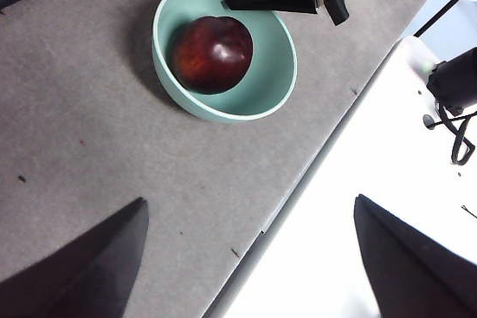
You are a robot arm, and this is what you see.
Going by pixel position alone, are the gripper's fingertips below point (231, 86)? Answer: yes
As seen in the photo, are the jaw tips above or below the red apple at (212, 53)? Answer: below
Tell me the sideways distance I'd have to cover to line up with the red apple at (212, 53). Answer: left 1.2 inches
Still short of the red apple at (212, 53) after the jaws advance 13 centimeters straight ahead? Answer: yes
